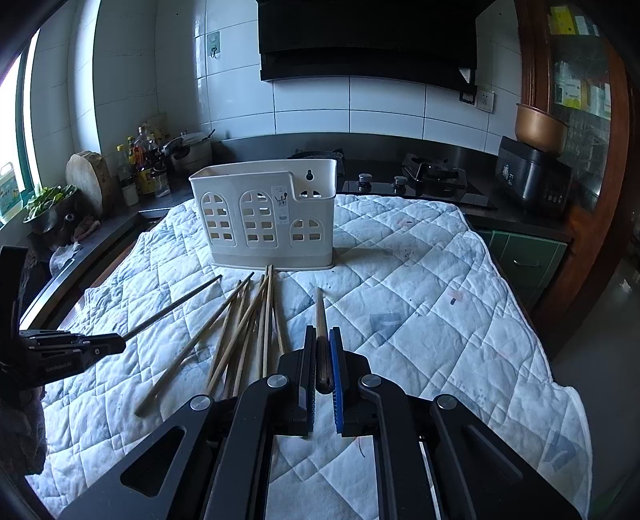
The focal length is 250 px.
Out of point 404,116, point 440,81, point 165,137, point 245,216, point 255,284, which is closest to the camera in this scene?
point 245,216

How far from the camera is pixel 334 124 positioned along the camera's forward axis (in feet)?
3.02

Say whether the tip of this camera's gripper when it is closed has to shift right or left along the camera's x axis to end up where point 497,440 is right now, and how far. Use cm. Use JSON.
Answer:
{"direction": "right", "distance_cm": 4.4}

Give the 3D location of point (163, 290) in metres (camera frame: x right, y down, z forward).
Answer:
(-0.234, 0.027, 0.320)

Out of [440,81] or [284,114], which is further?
[284,114]

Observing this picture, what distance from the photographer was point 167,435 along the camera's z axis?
4.4 cm

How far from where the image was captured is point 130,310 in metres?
0.28

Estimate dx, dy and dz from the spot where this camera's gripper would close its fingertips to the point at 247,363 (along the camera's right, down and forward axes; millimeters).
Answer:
(-72, 54, 98)

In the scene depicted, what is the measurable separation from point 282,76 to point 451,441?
1.10m

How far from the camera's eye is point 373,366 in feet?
0.74

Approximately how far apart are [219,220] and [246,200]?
56 millimetres

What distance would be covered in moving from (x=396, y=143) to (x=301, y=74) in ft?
1.60

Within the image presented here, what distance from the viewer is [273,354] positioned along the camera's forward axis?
0.780 feet

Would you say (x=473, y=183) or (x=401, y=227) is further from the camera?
(x=473, y=183)

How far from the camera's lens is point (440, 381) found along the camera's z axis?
0.20m

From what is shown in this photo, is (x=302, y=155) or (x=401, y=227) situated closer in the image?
(x=401, y=227)

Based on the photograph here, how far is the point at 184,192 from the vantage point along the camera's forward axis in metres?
0.75

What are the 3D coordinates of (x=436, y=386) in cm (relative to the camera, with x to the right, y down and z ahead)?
(11.4, 11.0, 20.1)

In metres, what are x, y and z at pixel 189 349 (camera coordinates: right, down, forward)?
(-0.141, 0.084, 0.233)

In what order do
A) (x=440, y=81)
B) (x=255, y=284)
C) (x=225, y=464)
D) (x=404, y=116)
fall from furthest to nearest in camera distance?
(x=404, y=116)
(x=440, y=81)
(x=255, y=284)
(x=225, y=464)

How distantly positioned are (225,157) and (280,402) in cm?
119.1

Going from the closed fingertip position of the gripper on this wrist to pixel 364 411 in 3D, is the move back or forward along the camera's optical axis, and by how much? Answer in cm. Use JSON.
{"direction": "back", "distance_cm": 6.6}

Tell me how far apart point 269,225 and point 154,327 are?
0.668ft

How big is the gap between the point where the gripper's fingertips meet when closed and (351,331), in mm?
140

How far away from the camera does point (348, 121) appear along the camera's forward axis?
2.958 feet

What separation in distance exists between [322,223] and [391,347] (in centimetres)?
17.1

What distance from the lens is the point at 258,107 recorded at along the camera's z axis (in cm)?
89.0
